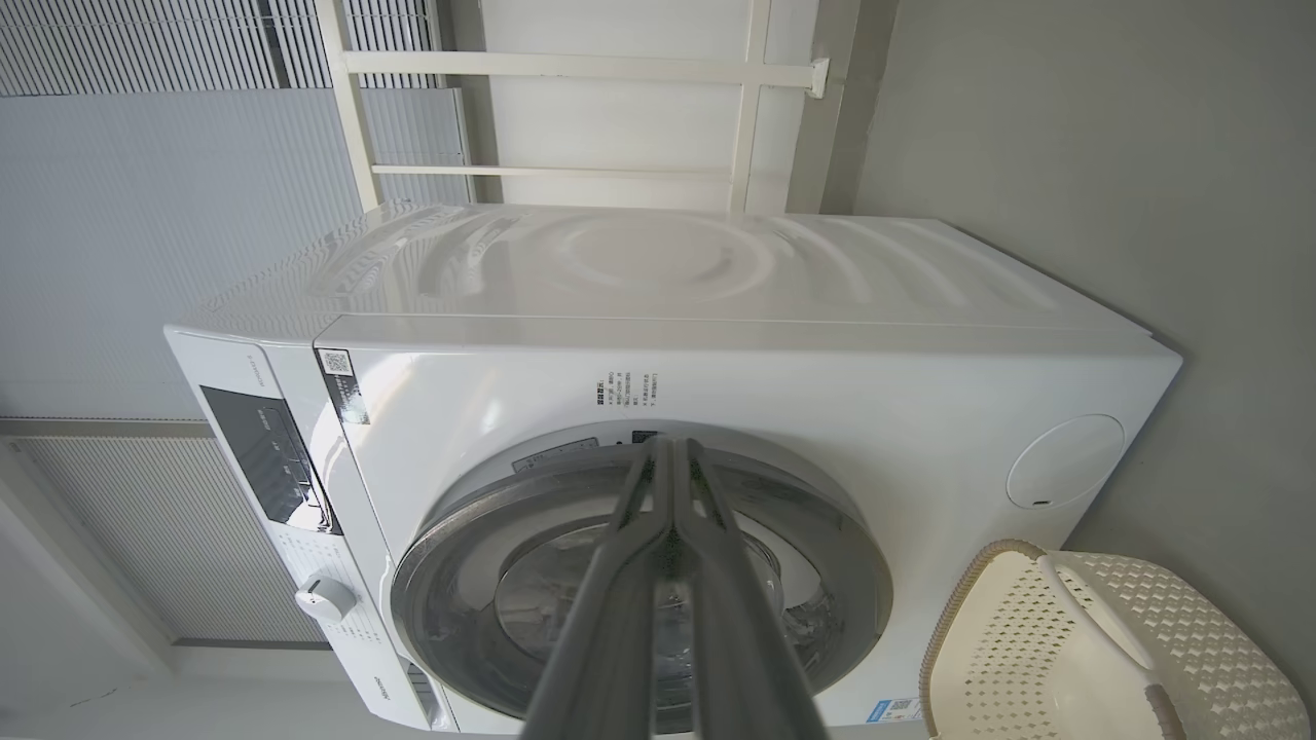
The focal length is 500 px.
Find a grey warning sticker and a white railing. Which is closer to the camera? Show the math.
Grey warning sticker: pixel (335, 361), depth ≈ 34.8 cm
White railing: pixel (746, 73), depth ≈ 91.0 cm
Comparison: 34.8 < 91.0
Answer: grey warning sticker
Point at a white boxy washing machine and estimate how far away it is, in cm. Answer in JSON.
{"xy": [440, 368], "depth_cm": 35.2}
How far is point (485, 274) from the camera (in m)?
0.444
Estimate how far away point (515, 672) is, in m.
0.500
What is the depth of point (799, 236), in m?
0.571
